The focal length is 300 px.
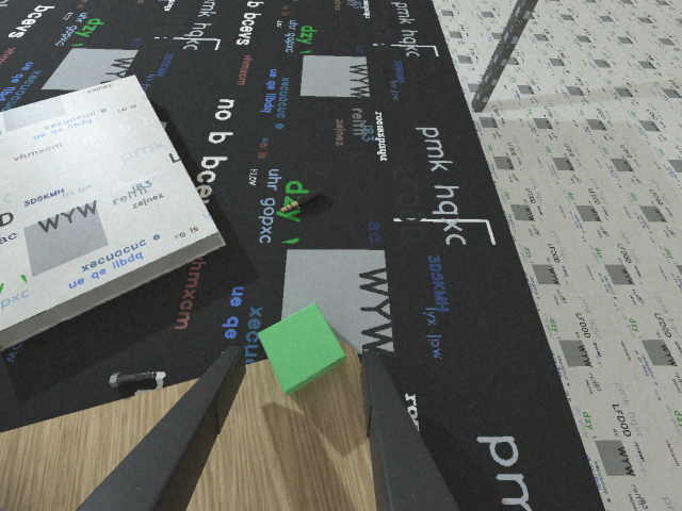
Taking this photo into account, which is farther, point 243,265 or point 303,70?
point 303,70

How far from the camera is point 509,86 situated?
152.8cm

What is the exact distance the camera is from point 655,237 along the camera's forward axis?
1.104 m

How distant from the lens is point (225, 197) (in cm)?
23.0

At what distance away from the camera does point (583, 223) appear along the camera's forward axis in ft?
3.692

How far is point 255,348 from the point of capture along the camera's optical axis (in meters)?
0.177

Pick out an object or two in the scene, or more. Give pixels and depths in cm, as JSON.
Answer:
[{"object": "bolt", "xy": [130, 378], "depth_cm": 16.2}, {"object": "plug", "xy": [304, 199], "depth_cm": 22.3}, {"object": "block", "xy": [302, 348], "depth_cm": 15.9}, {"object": "book", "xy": [90, 205], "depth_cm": 20.1}]

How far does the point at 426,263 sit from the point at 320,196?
0.096 metres

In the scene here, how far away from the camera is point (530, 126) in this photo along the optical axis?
4.543 ft

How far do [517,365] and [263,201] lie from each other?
0.203 metres

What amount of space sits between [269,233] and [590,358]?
1087 millimetres

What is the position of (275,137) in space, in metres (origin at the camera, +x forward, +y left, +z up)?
(0.264, 0.058, 0.104)

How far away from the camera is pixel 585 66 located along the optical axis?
1.645 m

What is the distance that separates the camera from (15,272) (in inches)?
6.94

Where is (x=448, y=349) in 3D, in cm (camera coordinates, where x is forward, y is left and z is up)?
(18.1, -6.5, -5.7)

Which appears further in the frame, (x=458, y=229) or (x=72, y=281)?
(x=458, y=229)

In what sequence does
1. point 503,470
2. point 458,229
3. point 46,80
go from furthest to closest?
point 46,80 > point 458,229 > point 503,470

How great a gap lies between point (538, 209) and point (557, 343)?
0.520 m
